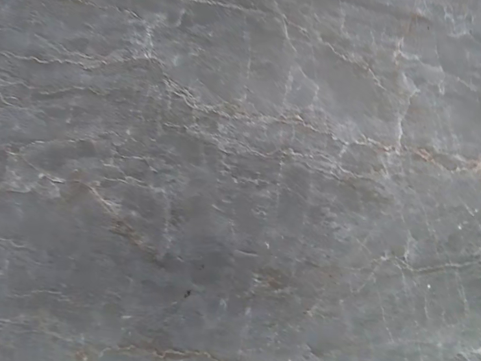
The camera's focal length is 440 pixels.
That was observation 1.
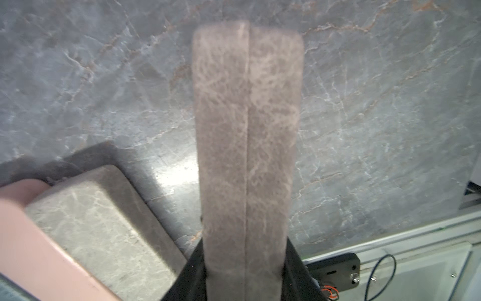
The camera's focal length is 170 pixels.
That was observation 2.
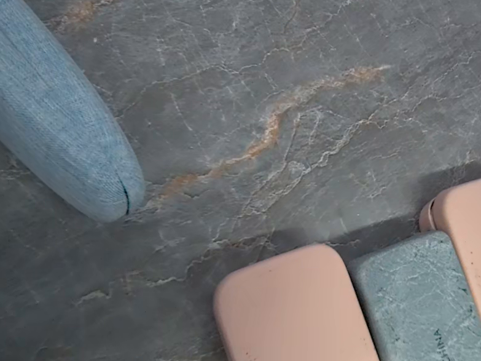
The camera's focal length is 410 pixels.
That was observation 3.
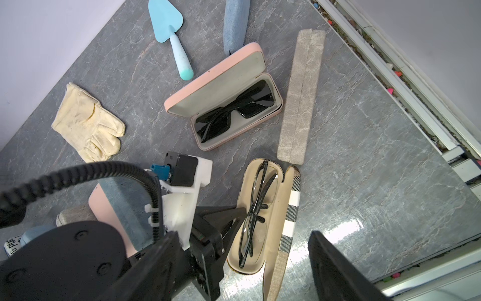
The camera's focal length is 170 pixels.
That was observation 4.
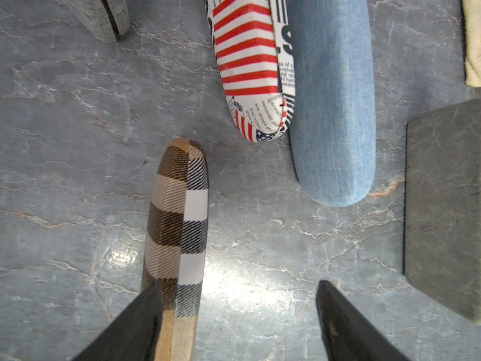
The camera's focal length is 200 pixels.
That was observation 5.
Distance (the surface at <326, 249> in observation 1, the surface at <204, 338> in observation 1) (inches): 2.9
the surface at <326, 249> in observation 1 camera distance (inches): 8.7
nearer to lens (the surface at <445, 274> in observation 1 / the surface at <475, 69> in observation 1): surface at <445, 274> in observation 1
